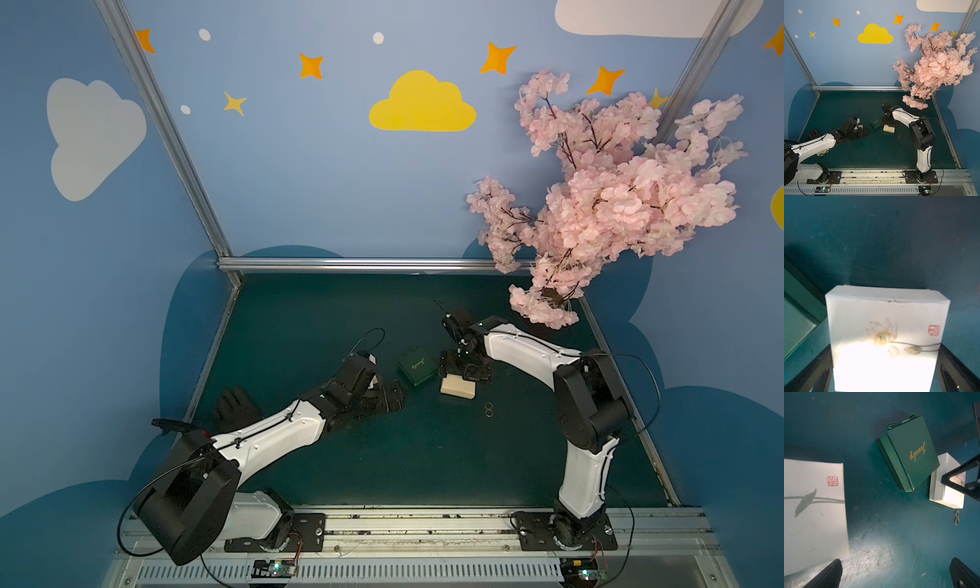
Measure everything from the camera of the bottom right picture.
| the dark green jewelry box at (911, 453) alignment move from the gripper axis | 22 mm right; 68 mm up |
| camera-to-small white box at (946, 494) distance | 203 mm |
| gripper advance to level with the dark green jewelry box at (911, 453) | 107 mm |
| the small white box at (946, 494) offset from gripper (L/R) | 93 mm right |
